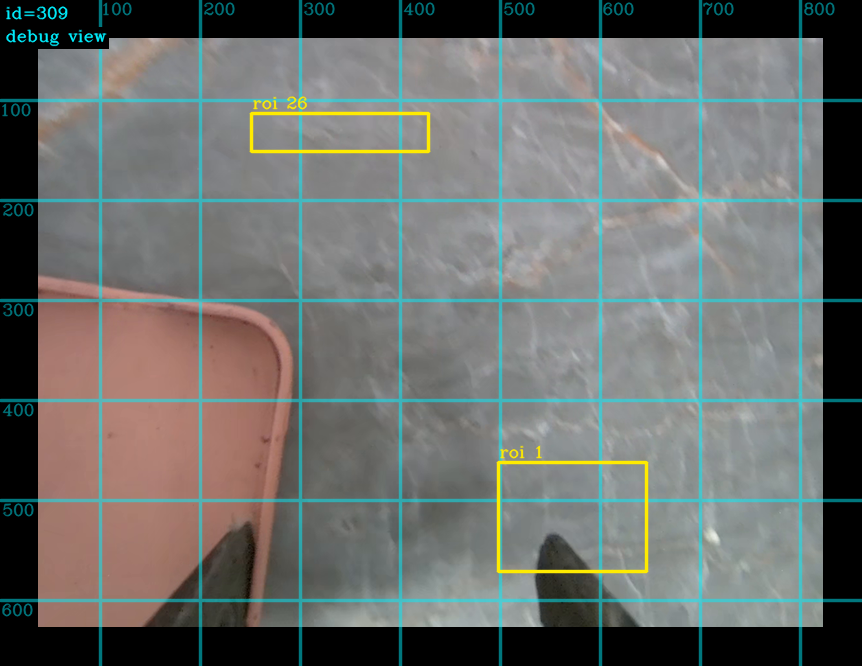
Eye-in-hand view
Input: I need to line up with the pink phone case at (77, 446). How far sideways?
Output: 6.5 cm left
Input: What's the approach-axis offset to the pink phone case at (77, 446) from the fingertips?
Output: Roughly 0.9 cm
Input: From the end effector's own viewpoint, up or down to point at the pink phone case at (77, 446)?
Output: Up
